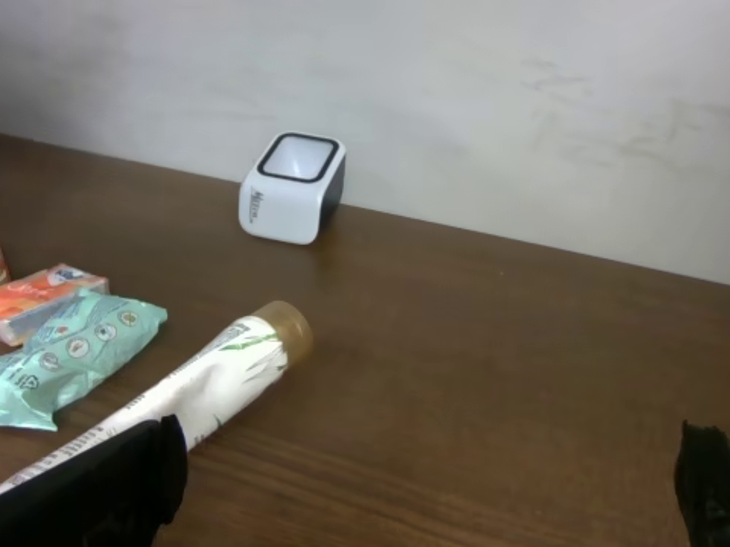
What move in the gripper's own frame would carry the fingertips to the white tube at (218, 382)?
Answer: left by 4.6 in, down by 4.2 in, forward by 6.4 in
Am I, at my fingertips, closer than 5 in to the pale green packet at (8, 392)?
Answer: no
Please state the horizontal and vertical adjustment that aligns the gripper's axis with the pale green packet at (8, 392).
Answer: left by 7.9 in, down by 3.2 in
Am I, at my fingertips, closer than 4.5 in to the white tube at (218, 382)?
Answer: no
